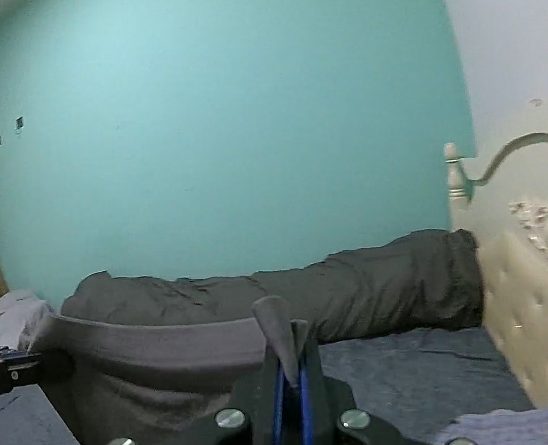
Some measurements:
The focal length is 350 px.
> Answer this for the image: the spot at pixel 343,339 closer to the camera than the grey garment at 154,360? Return JSON.
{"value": false}
